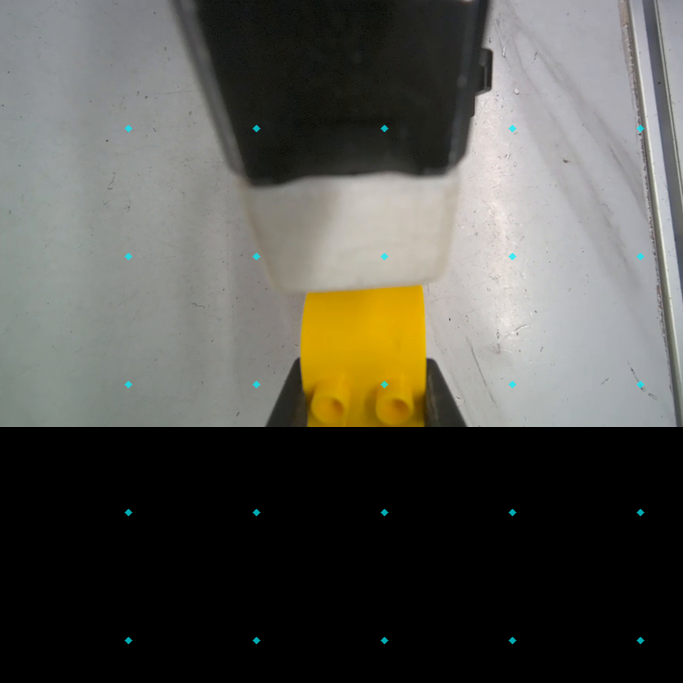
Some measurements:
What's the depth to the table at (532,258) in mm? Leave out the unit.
177
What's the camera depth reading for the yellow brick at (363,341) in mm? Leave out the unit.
76
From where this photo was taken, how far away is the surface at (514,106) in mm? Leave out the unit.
180
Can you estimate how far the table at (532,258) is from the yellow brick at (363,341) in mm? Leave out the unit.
153
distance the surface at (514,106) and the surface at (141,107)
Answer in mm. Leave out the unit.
234
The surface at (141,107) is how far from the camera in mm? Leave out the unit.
197
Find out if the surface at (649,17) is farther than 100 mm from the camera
yes
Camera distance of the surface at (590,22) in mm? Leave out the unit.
177
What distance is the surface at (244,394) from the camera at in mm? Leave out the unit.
188
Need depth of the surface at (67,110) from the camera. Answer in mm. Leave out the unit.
201
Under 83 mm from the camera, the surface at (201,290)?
no
